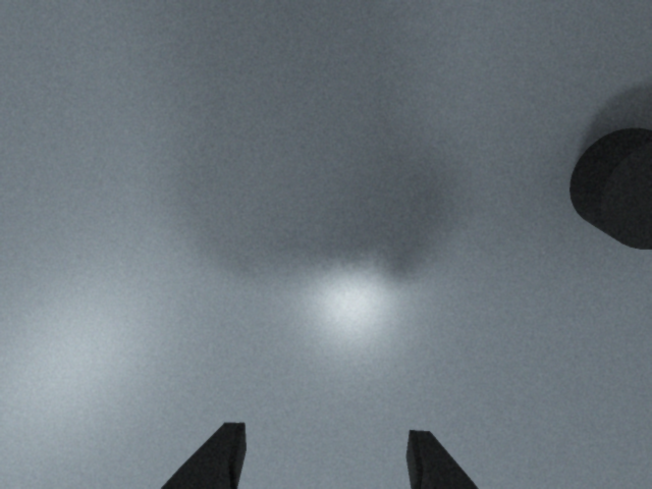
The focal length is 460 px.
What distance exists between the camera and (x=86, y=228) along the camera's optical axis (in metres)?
0.182

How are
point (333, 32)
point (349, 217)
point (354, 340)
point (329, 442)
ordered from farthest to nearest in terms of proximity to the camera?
1. point (329, 442)
2. point (354, 340)
3. point (349, 217)
4. point (333, 32)

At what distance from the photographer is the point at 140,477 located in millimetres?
229

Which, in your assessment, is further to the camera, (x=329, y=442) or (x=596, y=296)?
(x=329, y=442)

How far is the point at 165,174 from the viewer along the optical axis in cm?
17.3

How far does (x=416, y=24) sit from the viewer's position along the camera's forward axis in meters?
0.153

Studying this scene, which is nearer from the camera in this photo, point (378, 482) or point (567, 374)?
point (567, 374)

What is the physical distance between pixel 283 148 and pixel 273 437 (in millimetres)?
136

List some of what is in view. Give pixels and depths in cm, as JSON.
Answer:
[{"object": "cap", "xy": [616, 186], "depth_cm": 14.8}]

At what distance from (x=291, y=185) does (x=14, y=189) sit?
4.20 inches

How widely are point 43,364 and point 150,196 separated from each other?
0.098 meters

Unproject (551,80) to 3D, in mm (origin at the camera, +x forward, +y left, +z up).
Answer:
(158, -78, 56)

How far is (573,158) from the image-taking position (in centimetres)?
16.7

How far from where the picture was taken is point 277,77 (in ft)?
0.524

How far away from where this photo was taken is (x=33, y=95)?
164 millimetres

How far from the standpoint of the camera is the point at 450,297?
0.189 m

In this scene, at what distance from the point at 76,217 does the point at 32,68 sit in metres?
0.055

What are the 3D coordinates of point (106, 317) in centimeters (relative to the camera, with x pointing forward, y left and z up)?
(19.6, 9.4, -3.1)
